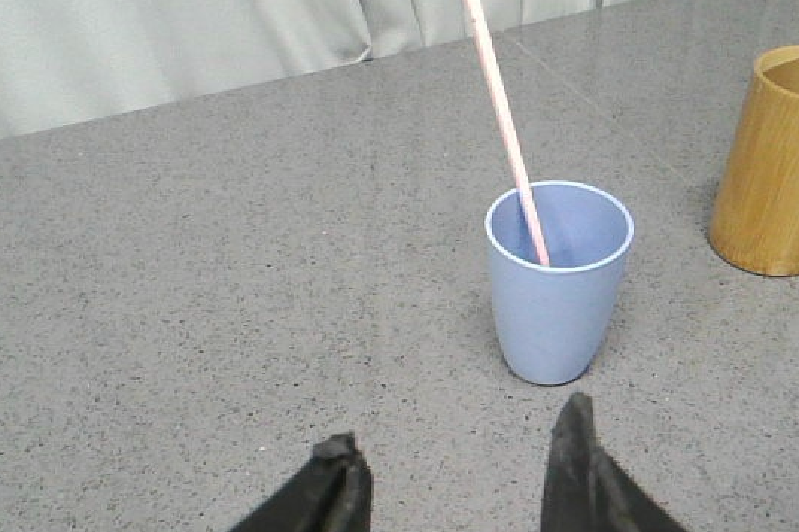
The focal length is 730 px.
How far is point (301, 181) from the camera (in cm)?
60.3
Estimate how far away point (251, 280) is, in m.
0.516
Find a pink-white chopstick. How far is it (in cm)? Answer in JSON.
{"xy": [483, 40], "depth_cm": 35.1}
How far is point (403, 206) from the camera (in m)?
0.578
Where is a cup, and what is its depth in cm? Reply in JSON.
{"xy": [552, 310], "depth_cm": 38.2}
